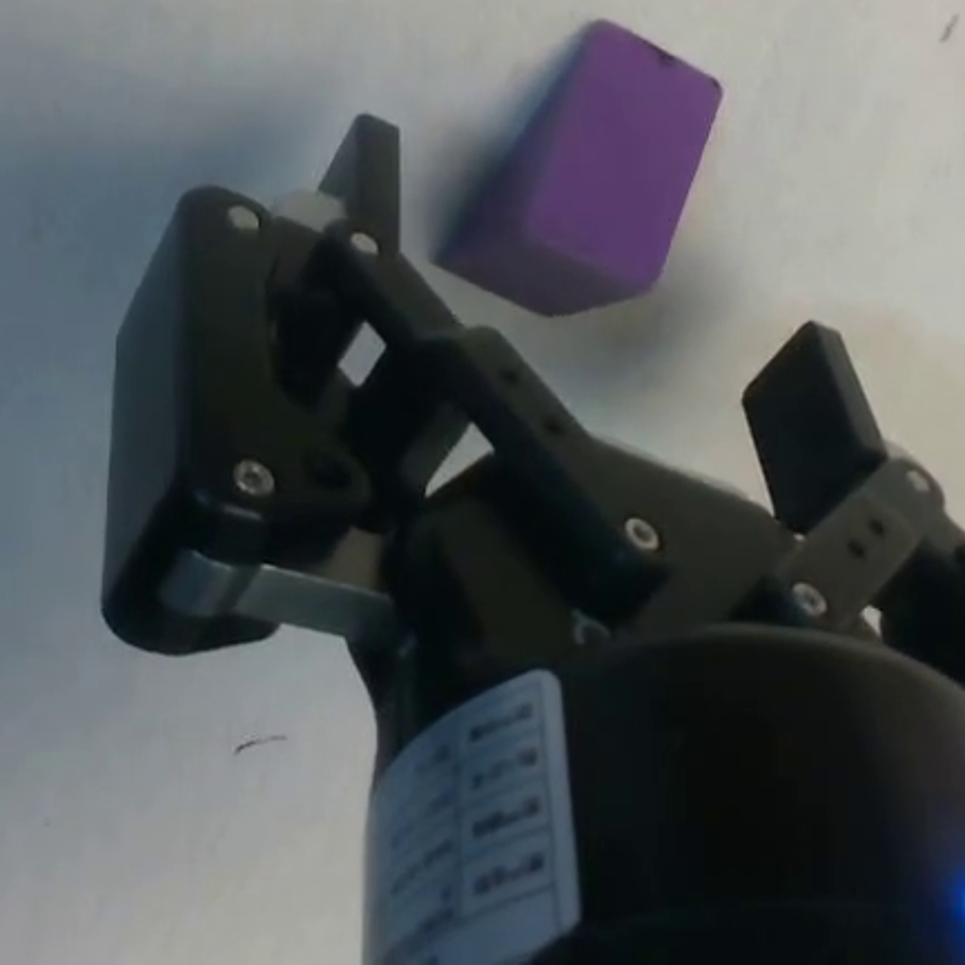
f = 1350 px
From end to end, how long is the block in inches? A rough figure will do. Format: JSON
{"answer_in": 2}
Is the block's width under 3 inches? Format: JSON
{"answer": true}
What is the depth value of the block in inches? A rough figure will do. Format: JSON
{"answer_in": 9}
